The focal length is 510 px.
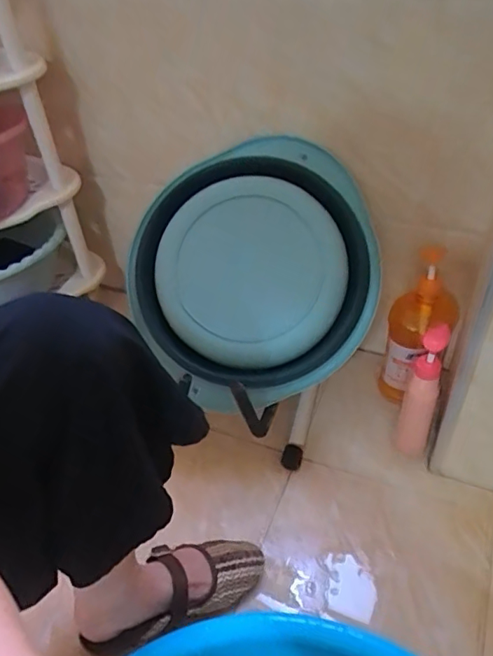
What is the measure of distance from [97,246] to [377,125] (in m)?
0.633

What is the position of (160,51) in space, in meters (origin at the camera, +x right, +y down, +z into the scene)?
(-0.133, -0.425, 0.791)

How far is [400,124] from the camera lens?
739 mm

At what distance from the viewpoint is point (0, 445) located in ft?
1.264

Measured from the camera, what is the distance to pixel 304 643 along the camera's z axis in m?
0.484

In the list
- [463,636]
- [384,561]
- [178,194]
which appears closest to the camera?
[463,636]

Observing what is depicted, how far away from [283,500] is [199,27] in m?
0.699

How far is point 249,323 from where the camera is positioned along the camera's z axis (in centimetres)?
72.6

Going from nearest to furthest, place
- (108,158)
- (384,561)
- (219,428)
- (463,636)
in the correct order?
(463,636) → (384,561) → (219,428) → (108,158)

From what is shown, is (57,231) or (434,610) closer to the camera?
(434,610)

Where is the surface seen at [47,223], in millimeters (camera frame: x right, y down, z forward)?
(-372, -196, 960)

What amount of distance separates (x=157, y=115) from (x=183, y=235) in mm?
257

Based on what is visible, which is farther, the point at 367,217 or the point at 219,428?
the point at 219,428

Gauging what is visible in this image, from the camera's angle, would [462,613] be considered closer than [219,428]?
Yes

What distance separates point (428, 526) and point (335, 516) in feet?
0.428

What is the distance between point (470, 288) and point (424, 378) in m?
0.182

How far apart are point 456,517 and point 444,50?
613 millimetres

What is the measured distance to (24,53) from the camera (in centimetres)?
79.1

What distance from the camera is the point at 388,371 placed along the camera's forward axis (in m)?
0.855

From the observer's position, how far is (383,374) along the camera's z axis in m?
0.885

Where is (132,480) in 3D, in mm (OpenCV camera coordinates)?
(-95, 127, 420)

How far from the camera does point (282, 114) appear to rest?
0.783 meters

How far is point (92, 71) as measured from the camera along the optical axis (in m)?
0.859
